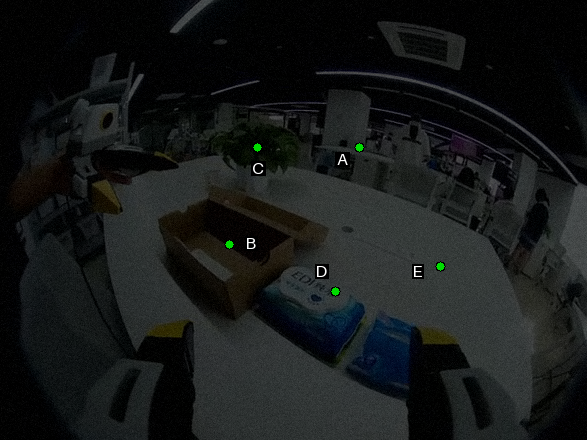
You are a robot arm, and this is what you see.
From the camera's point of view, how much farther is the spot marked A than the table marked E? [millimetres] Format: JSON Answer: {"value_mm": 4343}
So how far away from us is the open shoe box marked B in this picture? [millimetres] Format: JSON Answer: {"value_mm": 450}
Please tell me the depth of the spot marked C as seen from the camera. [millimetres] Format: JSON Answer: {"value_mm": 658}
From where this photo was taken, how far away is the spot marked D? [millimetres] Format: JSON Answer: {"value_mm": 269}
